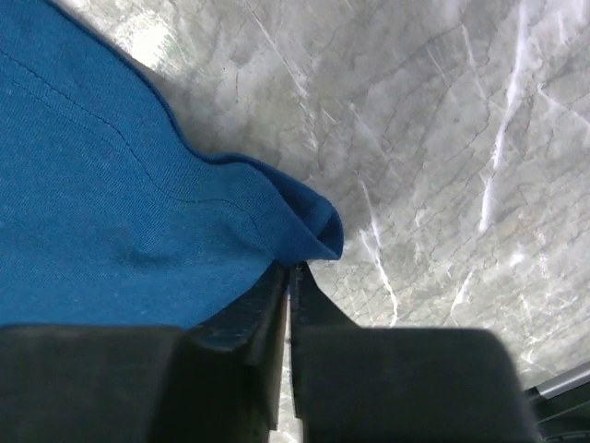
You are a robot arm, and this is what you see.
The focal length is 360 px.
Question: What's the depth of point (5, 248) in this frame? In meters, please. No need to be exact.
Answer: approx. 0.14 m

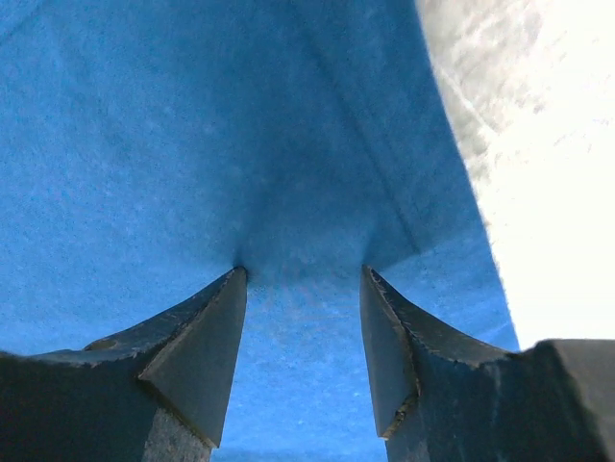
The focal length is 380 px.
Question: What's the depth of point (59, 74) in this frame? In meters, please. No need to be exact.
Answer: approx. 0.10 m

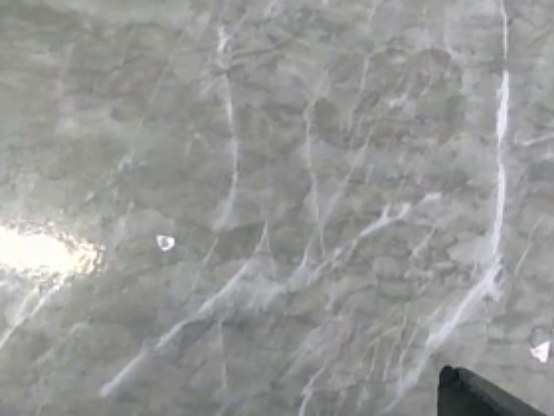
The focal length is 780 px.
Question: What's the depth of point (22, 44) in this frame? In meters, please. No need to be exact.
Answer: approx. 0.31 m

